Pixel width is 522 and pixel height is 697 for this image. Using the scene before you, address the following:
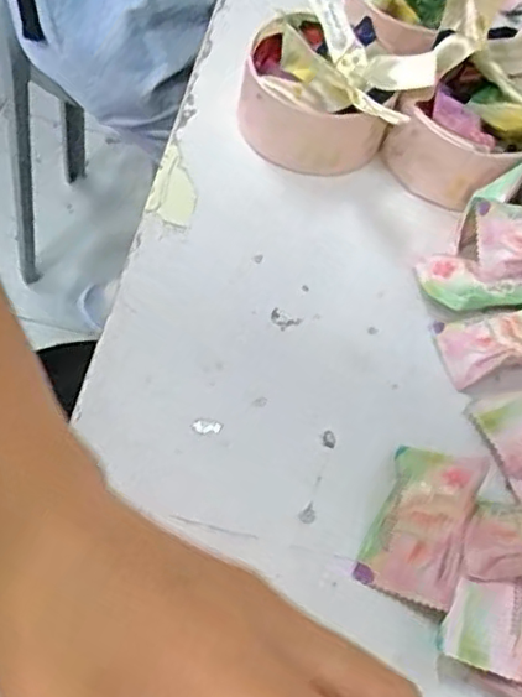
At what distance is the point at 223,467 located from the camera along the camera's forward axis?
1.035 feet

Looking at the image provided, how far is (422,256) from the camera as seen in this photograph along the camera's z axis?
1.277ft

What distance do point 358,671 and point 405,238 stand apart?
25.9 cm

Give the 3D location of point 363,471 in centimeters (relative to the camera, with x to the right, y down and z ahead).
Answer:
(4.3, 5.2, 32.1)

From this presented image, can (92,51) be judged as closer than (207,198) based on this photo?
No

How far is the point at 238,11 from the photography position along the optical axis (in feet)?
1.647

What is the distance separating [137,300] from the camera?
354mm

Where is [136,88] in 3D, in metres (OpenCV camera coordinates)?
(-0.132, -0.272, 0.788)

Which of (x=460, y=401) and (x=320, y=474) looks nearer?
(x=320, y=474)

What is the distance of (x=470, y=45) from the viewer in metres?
0.382

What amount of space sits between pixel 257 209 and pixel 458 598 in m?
0.217

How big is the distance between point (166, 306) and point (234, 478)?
92mm

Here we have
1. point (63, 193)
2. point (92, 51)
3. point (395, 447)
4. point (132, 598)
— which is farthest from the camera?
point (63, 193)

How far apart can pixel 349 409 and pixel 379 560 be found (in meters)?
0.070

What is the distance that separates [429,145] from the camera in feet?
1.313

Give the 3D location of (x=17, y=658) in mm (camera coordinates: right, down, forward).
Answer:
(-63, 80, 189)

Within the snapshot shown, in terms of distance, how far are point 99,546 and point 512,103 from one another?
0.316 meters

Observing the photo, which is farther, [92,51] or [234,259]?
[92,51]

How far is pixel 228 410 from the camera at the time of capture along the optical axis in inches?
12.96

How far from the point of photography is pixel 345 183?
0.419 metres

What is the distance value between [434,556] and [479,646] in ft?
0.115

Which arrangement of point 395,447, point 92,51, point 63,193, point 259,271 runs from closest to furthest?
point 395,447 < point 259,271 < point 92,51 < point 63,193

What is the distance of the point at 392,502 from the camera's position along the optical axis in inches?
12.13
